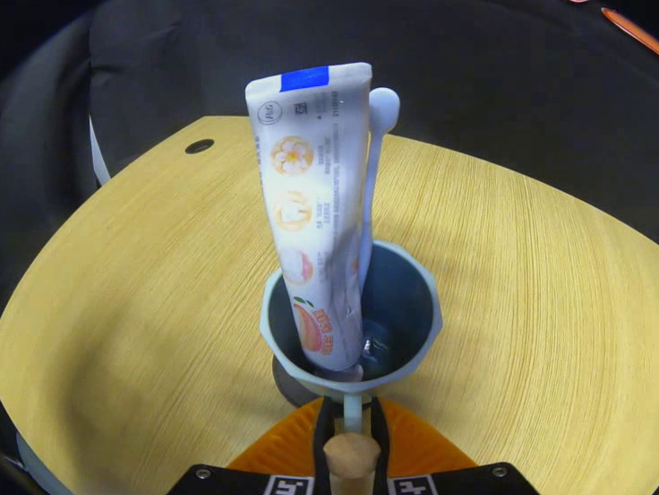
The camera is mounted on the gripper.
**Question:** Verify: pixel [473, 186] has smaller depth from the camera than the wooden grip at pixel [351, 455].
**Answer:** No

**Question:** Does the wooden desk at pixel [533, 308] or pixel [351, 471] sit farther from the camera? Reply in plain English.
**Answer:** Of the wooden desk at pixel [533, 308] and pixel [351, 471], the one sitting further away is the wooden desk at pixel [533, 308].

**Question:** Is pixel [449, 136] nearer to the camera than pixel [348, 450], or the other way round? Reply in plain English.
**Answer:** Between pixel [348, 450] and pixel [449, 136], the one closer to the camera is pixel [348, 450].

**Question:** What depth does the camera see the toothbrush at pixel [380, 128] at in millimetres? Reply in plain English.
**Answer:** The range from the camera to the toothbrush at pixel [380, 128] is 106mm.

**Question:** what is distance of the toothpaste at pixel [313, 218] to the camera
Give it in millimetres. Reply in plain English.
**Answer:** The toothpaste at pixel [313, 218] has a depth from the camera of 99mm.

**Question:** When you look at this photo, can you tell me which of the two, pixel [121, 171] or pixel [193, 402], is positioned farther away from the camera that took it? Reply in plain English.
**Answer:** Between pixel [121, 171] and pixel [193, 402], the more distant from the lens is pixel [121, 171].

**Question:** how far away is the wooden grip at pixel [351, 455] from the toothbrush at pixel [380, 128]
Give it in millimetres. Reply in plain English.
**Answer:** The distance of the toothbrush at pixel [380, 128] from the wooden grip at pixel [351, 455] is about 141mm.

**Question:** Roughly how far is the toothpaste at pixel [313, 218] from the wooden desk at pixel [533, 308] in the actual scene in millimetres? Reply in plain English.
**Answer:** The distance separating the toothpaste at pixel [313, 218] and the wooden desk at pixel [533, 308] is roughly 225mm.

